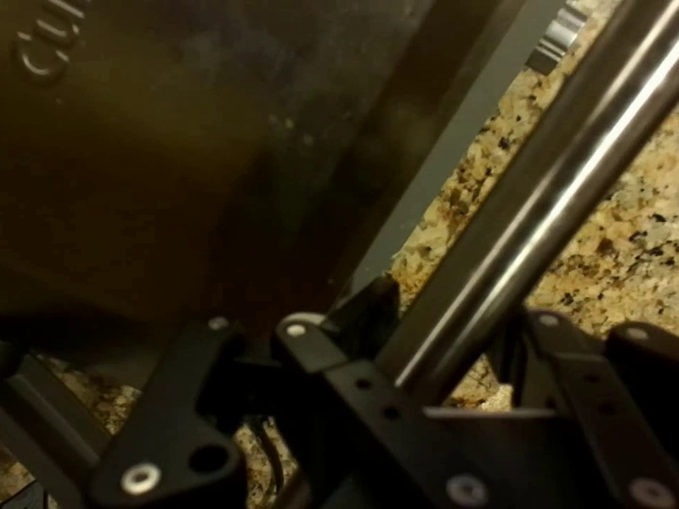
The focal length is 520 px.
the surface at (515,129) depth (centimetres) = 30
the surface at (604,295) to the surface at (416,275) straight line (centimetres) = 12
distance camera to the surface at (416,275) (centimetres) = 33
distance camera to the surface at (107,480) (centimetres) = 8
camera range to the surface at (584,34) (centimetres) = 28
the surface at (523,112) distance to camera (centimetres) = 29
the surface at (449,232) distance from lens (centimetres) = 32
